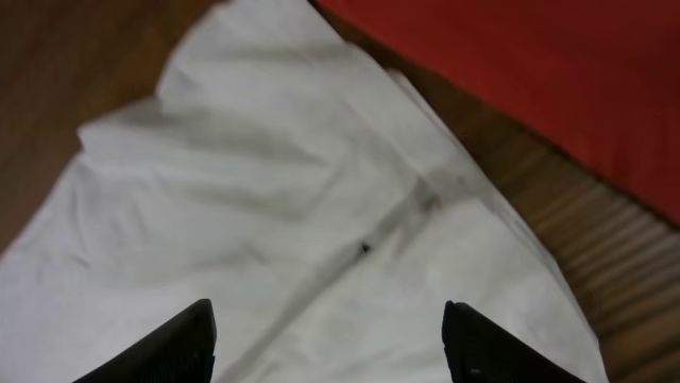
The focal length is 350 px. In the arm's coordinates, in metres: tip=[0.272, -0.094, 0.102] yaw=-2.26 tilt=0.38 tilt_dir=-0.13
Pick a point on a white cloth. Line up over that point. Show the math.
White cloth: pixel (287, 160)
Going straight down, the gripper lands at: (377, 229)
Gap right in the picture: about -0.056 m
Gap up in the picture: about 0.039 m
Picture right, in the arm's axes = (cos(yaw), sin(yaw)) = (cos(-2.26), sin(-2.26)) = (-0.636, -0.772)
Picture up, in the arm's axes = (-sin(yaw), cos(yaw)) = (0.772, -0.636)
Move = gap right * picture right + gap up * picture up = -0.056 * (-0.636, -0.772) + 0.039 * (0.772, -0.636) = (0.066, 0.018) m
New position = tip + move = (0.272, -0.094) + (0.066, 0.018) = (0.338, -0.076) m
Length of the move = sqrt(0.066^2 + 0.018^2) = 0.068 m
Lined up before the move (within 0.02 m)? 0.068 >= 0.02, so no
